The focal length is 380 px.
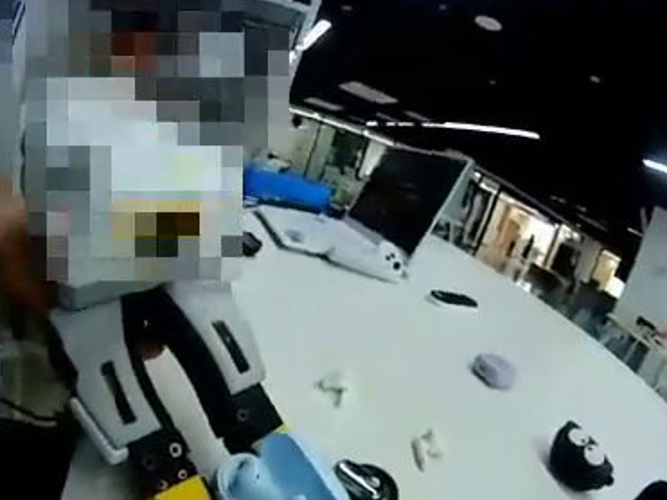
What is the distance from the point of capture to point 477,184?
222.71 inches

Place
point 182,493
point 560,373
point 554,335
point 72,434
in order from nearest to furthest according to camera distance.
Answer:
point 182,493 → point 72,434 → point 560,373 → point 554,335

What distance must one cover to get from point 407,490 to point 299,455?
0.11 m

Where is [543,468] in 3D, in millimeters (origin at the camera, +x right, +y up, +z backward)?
(189, -174, -252)

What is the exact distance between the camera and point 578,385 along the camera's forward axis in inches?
19.30

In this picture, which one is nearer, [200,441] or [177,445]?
[177,445]

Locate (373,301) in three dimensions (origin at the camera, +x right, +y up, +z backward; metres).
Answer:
(0.054, -0.069, -0.514)

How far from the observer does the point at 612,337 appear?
3.15 metres

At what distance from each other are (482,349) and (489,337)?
8.2cm

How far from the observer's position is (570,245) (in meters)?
4.96

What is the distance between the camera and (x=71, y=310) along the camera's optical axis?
0.12 meters

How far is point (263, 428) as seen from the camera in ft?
0.48

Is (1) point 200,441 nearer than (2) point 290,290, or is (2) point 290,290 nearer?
(1) point 200,441

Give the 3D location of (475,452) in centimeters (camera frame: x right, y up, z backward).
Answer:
(11.5, -15.0, -25.0)

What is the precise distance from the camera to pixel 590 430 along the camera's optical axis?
35.2 cm

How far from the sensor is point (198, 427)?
0.628ft

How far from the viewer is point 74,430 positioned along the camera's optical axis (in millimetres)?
150

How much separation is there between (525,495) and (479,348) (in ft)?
0.90

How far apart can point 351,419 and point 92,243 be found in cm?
20.7

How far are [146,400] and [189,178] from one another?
3.33 inches

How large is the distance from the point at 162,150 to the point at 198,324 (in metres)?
0.08

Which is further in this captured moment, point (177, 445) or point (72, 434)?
point (72, 434)

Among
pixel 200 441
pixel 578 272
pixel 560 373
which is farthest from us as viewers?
pixel 578 272
